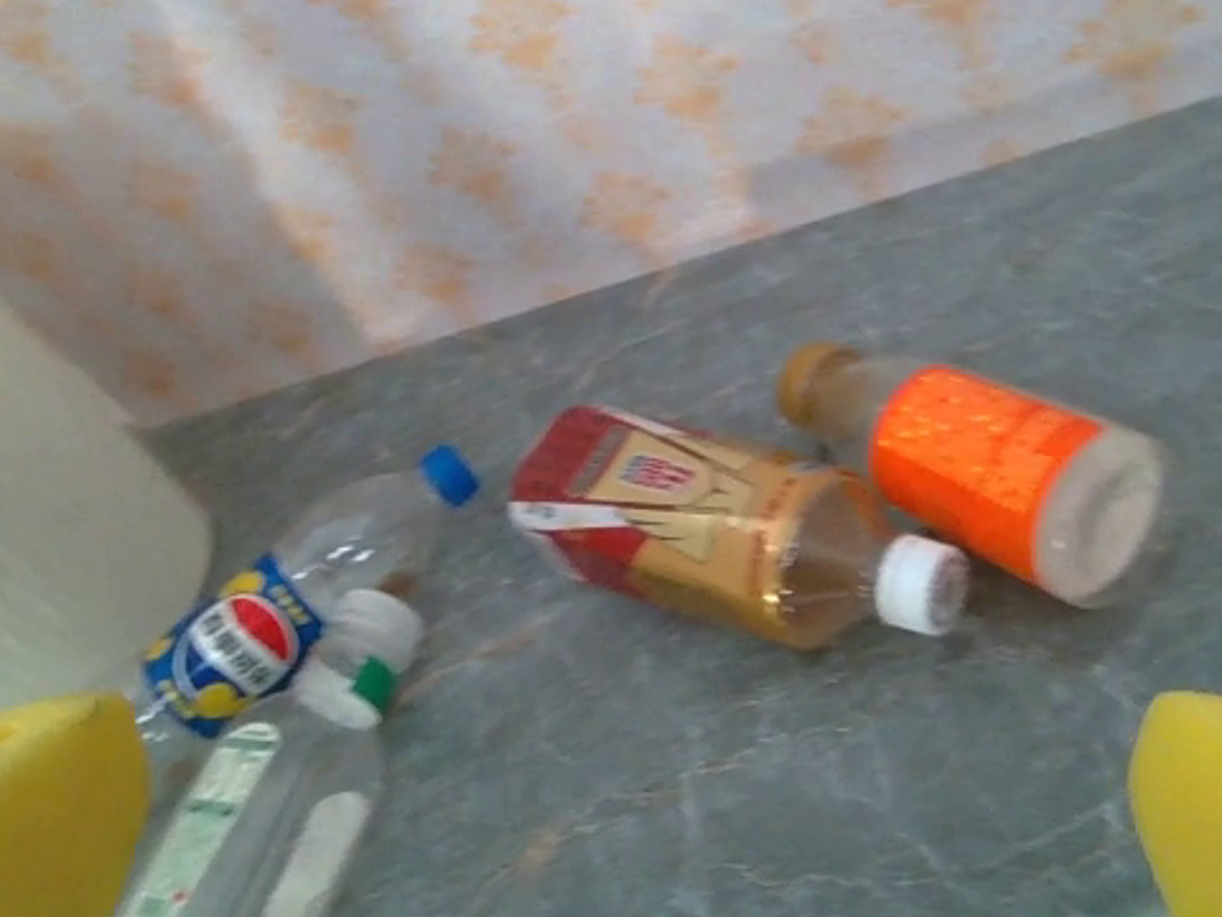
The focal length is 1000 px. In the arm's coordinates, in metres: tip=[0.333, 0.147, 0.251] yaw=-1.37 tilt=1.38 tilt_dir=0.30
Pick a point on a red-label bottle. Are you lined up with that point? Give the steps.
Red-label bottle: pixel (688, 528)
Going straight down, the gripper lands: below the image
Error right in the image: about -0.066 m
Error up in the image: about 0.191 m
Image right, in the arm's axes = (cos(yaw), sin(yaw)) = (cos(-1.37), sin(-1.37)) = (0.199, -0.980)
Image up, in the arm's axes = (-sin(yaw), cos(yaw)) = (0.980, 0.199)
Move = error right * image right + error up * image up = -0.066 * (0.199, -0.980) + 0.191 * (0.980, 0.199) = (0.174, 0.103) m
New position = tip + move = (0.333, 0.147) + (0.174, 0.103) = (0.507, 0.250) m
Length of the move = sqrt(0.174^2 + 0.103^2) = 0.202 m
Lined up (within 0.02 m)? 0.202 >= 0.02, so no
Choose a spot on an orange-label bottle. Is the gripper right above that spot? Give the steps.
Orange-label bottle: pixel (994, 477)
Going straight down, the gripper lands: below the image
Error right in the image: about 0.037 m
Error up in the image: about 0.173 m
Image right, in the arm's axes = (cos(yaw), sin(yaw)) = (cos(-1.37), sin(-1.37)) = (0.199, -0.980)
Image up, in the arm's axes = (-sin(yaw), cos(yaw)) = (0.980, 0.199)
Move = error right * image right + error up * image up = 0.037 * (0.199, -0.980) + 0.173 * (0.980, 0.199) = (0.177, -0.002) m
New position = tip + move = (0.333, 0.147) + (0.177, -0.002) = (0.510, 0.145) m
Length of the move = sqrt(0.177^2 + (-0.002)^2) = 0.177 m
Lined up (within 0.02 m)? 0.177 >= 0.02, so no
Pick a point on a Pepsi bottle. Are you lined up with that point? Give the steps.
Pepsi bottle: pixel (294, 617)
Going straight down, the gripper lands: below the image
Error right in the image: about -0.272 m
Error up in the image: about 0.235 m
Image right, in the arm's axes = (cos(yaw), sin(yaw)) = (cos(-1.37), sin(-1.37)) = (0.199, -0.980)
Image up, in the arm's axes = (-sin(yaw), cos(yaw)) = (0.980, 0.199)
Move = error right * image right + error up * image up = -0.272 * (0.199, -0.980) + 0.235 * (0.980, 0.199) = (0.176, 0.313) m
New position = tip + move = (0.333, 0.147) + (0.176, 0.313) = (0.509, 0.460) m
Length of the move = sqrt(0.176^2 + 0.313^2) = 0.359 m
Lined up (within 0.02 m)? 0.359 >= 0.02, so no
